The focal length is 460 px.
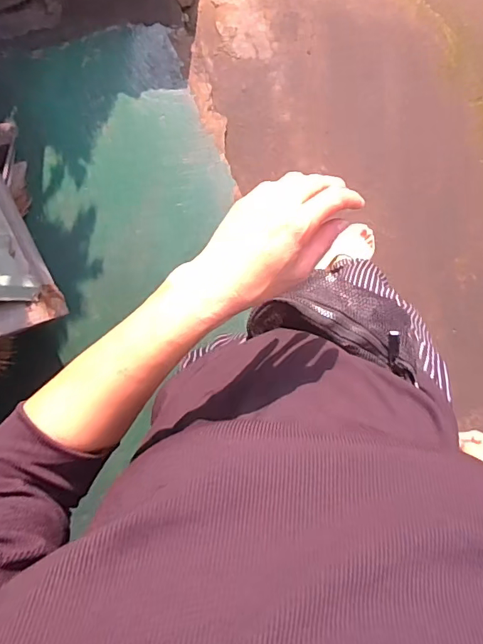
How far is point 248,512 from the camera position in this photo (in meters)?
0.230

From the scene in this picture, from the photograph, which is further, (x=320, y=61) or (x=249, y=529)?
(x=320, y=61)

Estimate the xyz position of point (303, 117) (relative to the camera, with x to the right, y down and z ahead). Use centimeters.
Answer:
(19.5, -64.7, 134.8)

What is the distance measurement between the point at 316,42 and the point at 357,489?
1434 millimetres

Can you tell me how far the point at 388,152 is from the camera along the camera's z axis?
133.4 centimetres

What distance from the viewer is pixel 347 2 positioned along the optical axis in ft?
4.117

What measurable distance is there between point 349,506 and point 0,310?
887 mm

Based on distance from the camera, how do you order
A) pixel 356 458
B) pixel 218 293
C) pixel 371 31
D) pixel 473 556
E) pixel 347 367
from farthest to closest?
pixel 371 31
pixel 347 367
pixel 218 293
pixel 356 458
pixel 473 556

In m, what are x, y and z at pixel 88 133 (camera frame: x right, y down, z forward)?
(-0.443, -0.551, 1.302)

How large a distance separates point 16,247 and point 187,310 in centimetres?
92.6

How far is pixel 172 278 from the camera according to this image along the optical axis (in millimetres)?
325

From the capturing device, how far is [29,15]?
1.295 m

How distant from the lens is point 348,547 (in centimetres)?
22.4

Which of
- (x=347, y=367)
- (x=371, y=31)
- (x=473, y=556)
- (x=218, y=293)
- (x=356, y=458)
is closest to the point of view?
(x=473, y=556)

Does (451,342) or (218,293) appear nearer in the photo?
(218,293)

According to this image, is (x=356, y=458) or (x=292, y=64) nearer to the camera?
(x=356, y=458)

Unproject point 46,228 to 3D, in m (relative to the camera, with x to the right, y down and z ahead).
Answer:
(-0.529, -0.266, 1.296)

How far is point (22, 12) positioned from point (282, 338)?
4.697 feet

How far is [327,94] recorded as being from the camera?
1312mm

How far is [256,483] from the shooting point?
23.7cm

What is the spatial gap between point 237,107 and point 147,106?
270mm

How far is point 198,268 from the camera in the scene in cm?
32.1

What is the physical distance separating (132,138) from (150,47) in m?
0.294
